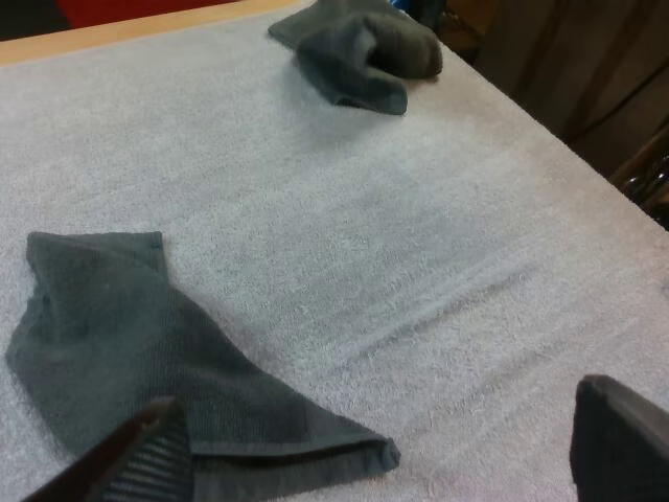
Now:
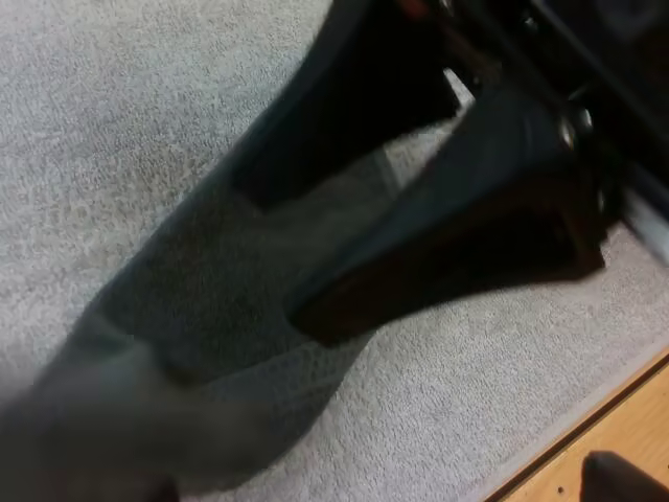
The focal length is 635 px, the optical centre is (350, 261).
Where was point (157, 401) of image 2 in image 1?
out of view
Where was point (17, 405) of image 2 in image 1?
out of view
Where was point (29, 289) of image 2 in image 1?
out of view
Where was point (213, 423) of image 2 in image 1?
out of view
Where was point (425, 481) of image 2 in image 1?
out of view
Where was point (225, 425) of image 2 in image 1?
out of view
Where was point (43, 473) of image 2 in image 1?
out of view
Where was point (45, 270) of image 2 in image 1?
out of view
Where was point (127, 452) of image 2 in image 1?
out of view
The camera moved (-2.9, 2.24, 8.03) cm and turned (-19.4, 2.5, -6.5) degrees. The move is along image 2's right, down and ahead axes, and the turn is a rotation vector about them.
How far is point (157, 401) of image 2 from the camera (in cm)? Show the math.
Match in image 1: out of view, so can't triangulate
Estimated depth ≈ 24.7 cm
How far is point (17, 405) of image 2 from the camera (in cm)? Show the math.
Match in image 1: out of view, so can't triangulate
Estimated depth ≈ 24.0 cm
